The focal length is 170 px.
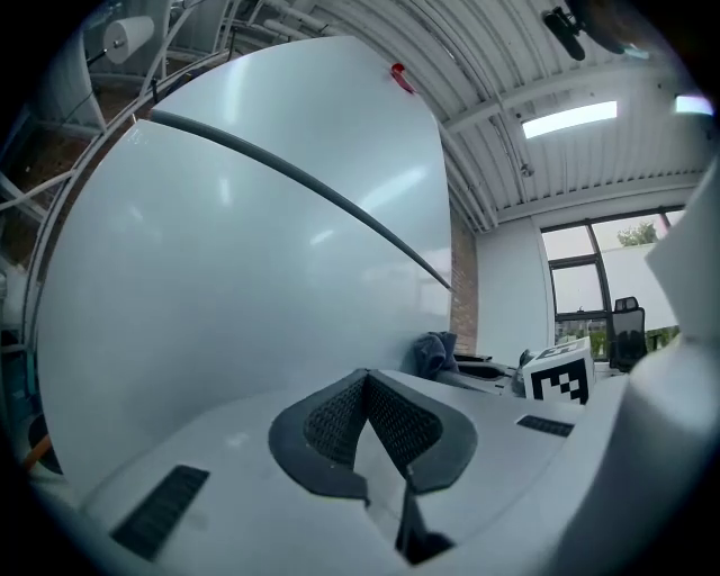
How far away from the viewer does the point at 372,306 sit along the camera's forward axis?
0.566ft

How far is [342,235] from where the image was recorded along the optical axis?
0.497 ft

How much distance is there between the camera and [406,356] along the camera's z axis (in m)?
0.210

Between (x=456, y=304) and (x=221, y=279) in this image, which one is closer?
(x=221, y=279)

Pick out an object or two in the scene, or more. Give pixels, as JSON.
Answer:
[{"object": "ceiling light strips", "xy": [567, 117]}]

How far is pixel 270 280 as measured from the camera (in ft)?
0.360

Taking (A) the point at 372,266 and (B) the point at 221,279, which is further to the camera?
(A) the point at 372,266

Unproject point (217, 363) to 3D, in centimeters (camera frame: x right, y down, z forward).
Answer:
(-9.1, 4.8, 8.2)

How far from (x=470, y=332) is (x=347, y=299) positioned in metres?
2.557

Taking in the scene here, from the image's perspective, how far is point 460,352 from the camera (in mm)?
1832

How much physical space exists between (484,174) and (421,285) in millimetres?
2836

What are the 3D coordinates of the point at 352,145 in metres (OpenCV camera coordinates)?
(-0.014, -0.177, 0.177)

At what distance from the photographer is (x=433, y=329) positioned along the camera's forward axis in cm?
26.7

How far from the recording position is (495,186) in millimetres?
1996

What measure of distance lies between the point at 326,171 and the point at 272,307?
13.4cm

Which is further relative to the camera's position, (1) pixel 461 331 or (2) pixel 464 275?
(2) pixel 464 275

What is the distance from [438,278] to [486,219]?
2.986 meters

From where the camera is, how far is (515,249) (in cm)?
218.4
